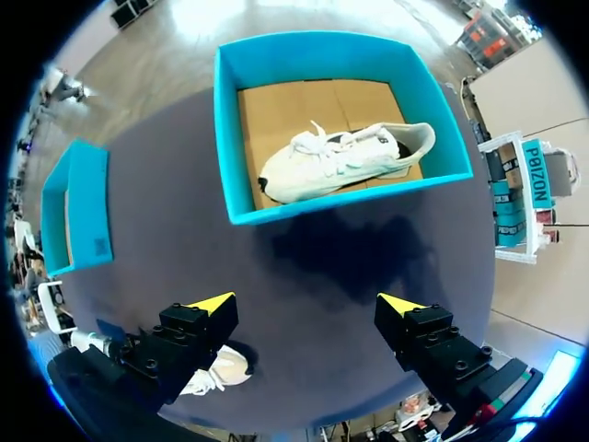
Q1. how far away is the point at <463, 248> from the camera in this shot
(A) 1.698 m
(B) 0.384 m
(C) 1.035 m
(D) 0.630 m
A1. B

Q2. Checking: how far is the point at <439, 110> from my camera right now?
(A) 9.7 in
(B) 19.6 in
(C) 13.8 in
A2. A

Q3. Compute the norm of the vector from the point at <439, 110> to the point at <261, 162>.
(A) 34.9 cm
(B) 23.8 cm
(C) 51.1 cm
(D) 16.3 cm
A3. A

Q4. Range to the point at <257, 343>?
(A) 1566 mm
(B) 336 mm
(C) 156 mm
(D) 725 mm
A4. B

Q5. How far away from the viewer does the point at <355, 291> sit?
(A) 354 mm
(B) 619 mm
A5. A

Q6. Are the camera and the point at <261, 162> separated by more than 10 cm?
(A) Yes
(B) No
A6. A

